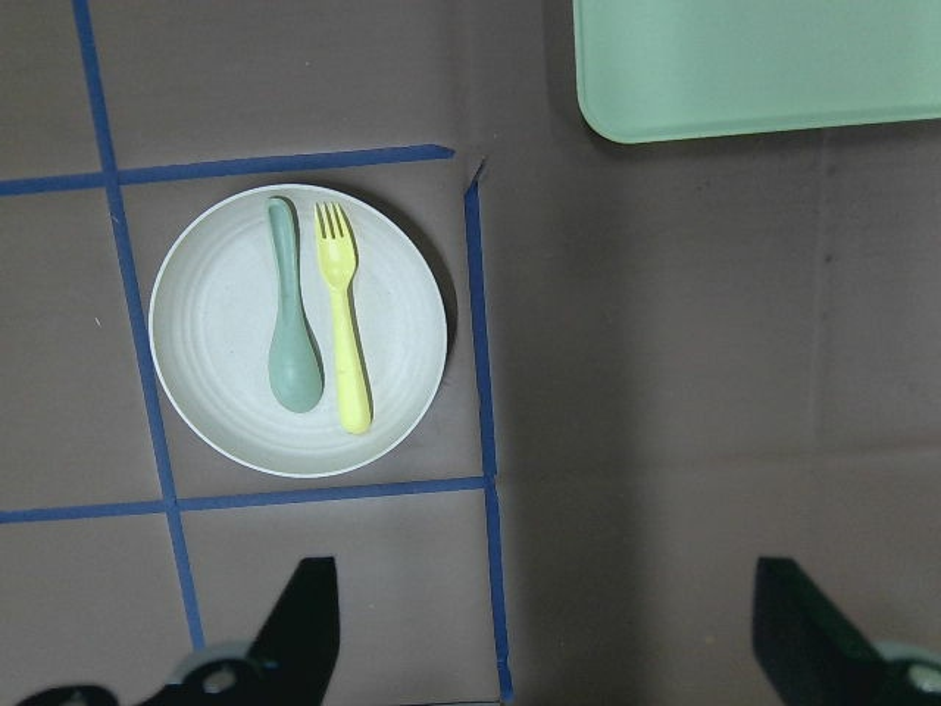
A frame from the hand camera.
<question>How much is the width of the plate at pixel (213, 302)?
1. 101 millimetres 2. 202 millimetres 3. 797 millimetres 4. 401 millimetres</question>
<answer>2</answer>
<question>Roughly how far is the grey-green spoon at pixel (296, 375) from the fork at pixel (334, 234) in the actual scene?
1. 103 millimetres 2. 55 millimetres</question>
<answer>1</answer>
